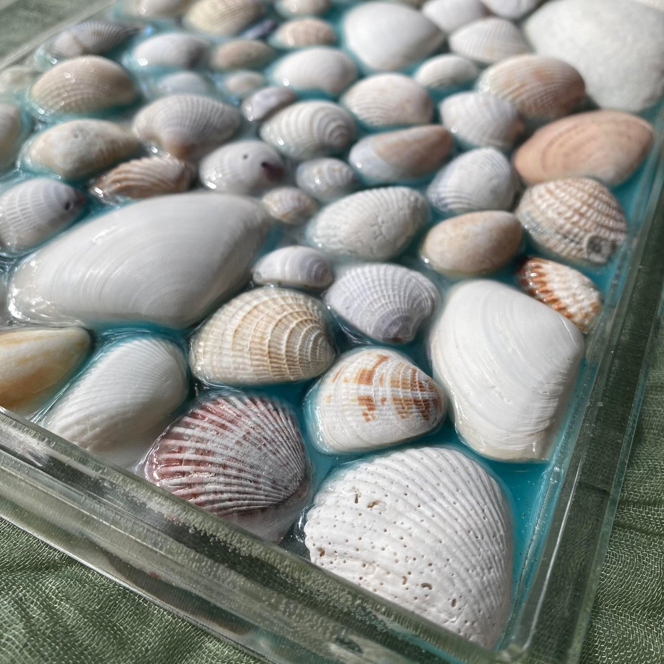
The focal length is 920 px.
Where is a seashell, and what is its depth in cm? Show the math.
Location: (143, 263)
Edges: (11, 297), (264, 230)
Size in pixels = sqrt((264 - 11)^2 + (297 - 230)^2) = 262 px
Actual size: about 5.0 cm
Depth = focal length * actual size / size in pixels = 920 * 5.0 / 262 = 17.6 cm
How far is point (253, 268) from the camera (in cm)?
18.5
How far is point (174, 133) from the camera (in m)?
0.203
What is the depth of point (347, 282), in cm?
18.1
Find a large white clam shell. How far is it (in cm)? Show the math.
Location: (504, 368)
Edges: (480, 280), (530, 458)
Size in pixels = sqrt((530 - 480)^2 + (458 - 280)^2) = 185 px
Actual size: about 3.4 cm
Depth = focal length * actual size / size in pixels = 920 * 3.4 / 185 = 16.9 cm
